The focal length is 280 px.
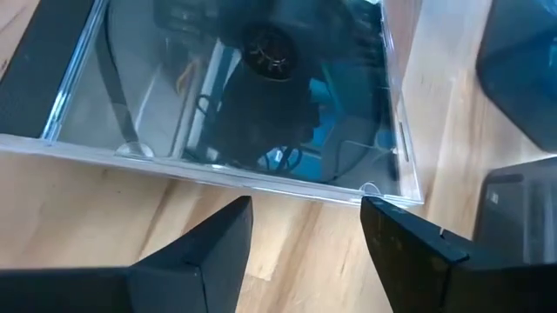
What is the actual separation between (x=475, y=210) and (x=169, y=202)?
0.195m

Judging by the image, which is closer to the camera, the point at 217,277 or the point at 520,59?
the point at 217,277

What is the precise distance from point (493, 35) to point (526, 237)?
0.161m

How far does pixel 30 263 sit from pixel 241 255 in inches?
2.77

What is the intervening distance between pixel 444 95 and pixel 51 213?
0.744 ft

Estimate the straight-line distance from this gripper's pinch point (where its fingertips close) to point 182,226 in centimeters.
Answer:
5.2

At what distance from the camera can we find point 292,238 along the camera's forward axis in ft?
0.428

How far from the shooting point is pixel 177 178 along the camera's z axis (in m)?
0.113

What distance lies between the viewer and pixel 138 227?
107 mm

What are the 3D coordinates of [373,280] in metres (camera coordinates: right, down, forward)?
(0.048, 0.064, 0.146)

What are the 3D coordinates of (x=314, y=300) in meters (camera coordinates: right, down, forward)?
(0.015, 0.067, 0.130)

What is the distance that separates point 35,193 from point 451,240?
0.423ft

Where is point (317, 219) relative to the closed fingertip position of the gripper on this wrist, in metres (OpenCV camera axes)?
(0.007, 0.012, 0.029)

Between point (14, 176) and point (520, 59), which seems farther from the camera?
point (520, 59)

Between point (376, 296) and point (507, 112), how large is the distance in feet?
0.597

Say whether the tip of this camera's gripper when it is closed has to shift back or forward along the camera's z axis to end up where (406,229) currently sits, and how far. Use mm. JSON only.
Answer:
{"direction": "back", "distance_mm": 35}

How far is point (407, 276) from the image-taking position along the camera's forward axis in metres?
0.074

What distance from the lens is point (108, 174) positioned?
10.5cm

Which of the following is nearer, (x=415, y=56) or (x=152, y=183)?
(x=152, y=183)

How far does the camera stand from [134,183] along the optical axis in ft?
0.356

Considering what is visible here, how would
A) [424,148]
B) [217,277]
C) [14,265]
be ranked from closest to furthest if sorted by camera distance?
[217,277]
[14,265]
[424,148]

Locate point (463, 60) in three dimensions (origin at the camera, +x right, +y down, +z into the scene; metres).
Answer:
(0.138, -0.074, 0.212)

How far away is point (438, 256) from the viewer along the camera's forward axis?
0.061m

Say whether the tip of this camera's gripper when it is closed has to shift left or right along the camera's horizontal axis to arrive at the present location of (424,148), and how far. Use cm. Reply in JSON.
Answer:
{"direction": "right", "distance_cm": 8.0}

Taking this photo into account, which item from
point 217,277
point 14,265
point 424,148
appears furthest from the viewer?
point 424,148

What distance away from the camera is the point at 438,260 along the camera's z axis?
0.061 m

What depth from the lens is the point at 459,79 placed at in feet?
0.680
